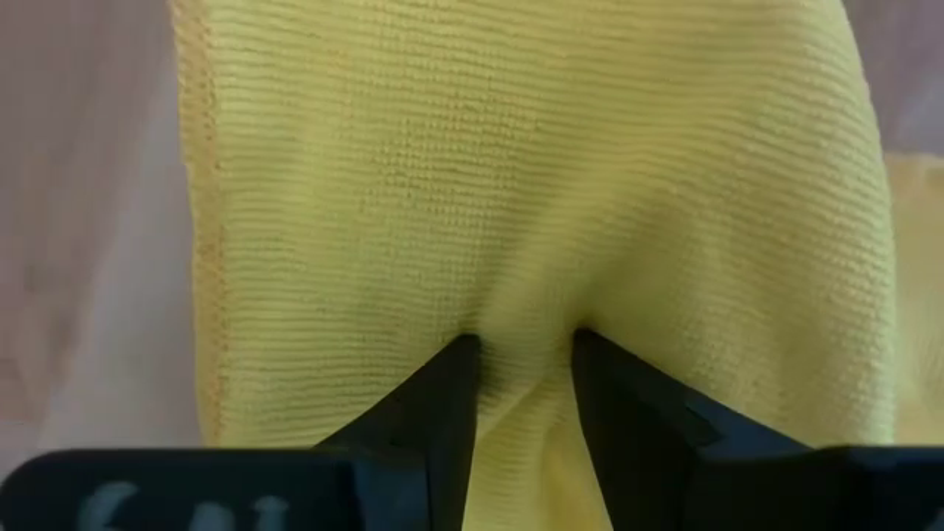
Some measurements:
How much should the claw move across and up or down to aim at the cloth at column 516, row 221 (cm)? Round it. left by 0 centimeters, up by 3 centimeters
